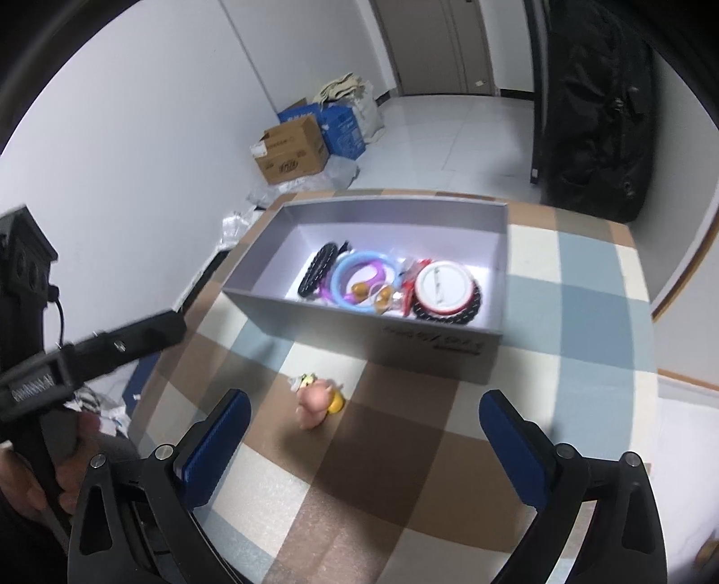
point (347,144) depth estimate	1177 mm
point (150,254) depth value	756 mm
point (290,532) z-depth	129 mm
